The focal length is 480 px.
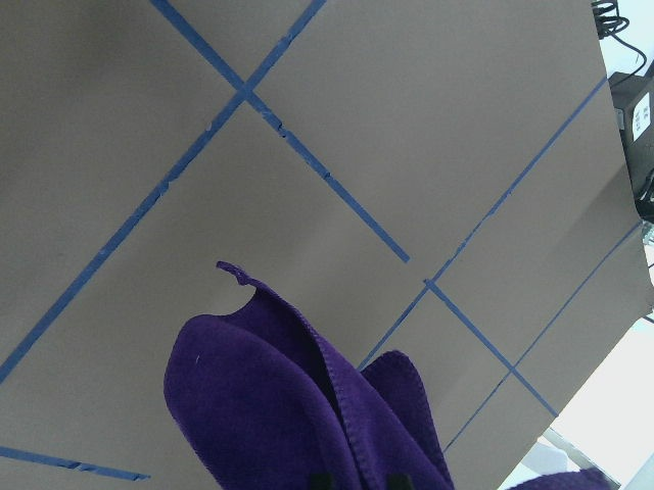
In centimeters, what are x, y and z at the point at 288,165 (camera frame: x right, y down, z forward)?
(-3.8, -8.1, 46.8)

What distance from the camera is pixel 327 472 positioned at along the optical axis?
0.574 feet

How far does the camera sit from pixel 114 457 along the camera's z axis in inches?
20.00

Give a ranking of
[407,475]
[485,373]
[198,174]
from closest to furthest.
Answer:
[407,475], [198,174], [485,373]

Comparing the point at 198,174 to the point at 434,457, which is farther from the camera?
the point at 198,174

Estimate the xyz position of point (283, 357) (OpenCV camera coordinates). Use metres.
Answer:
(-0.019, 0.048, 0.208)

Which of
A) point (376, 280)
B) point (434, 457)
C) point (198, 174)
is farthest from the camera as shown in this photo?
point (376, 280)

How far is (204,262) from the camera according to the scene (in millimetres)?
464

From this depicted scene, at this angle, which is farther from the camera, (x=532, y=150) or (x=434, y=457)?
(x=532, y=150)

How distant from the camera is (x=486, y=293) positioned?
0.772 metres

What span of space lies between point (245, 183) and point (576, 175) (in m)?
0.573

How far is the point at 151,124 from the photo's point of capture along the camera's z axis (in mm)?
383

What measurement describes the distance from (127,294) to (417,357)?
18.32 inches

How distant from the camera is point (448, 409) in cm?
87.8

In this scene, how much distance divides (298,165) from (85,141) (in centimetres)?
19.2

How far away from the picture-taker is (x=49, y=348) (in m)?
0.417

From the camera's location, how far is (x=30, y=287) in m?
0.386

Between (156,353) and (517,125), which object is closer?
(156,353)

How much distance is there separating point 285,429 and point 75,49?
30.1 cm

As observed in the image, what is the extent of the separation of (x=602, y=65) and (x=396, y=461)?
69.7 cm

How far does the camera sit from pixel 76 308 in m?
0.415

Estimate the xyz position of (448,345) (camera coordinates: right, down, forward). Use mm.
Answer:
(197, 160, 778)

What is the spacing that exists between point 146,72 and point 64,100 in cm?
6.2
